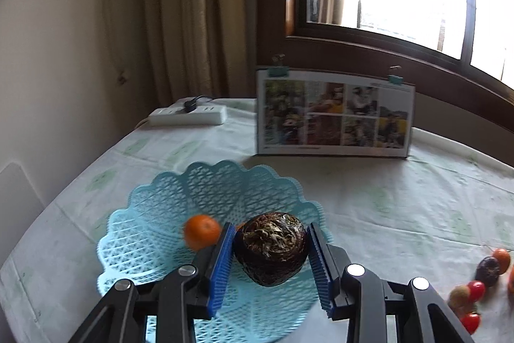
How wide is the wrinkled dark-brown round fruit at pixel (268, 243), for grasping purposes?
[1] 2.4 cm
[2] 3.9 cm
[2]

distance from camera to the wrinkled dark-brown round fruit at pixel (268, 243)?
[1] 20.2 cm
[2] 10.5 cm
[2]

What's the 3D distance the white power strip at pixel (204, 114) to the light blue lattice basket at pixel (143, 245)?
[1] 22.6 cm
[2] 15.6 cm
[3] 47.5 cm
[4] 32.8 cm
[4]

